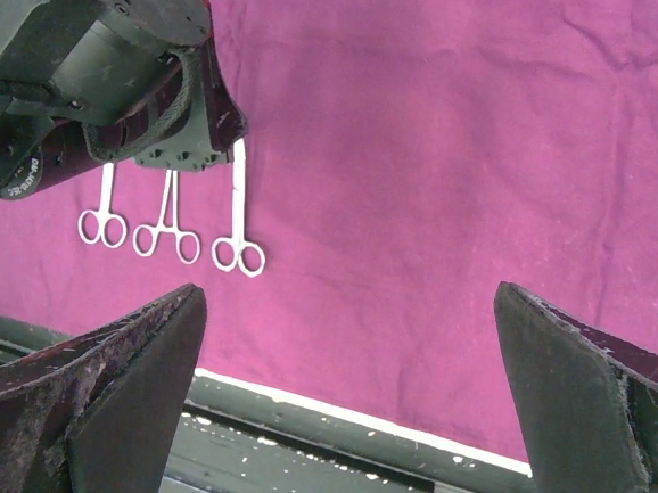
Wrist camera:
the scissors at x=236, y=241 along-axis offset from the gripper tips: 17.9 centimeters.
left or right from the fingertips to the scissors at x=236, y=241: Left.
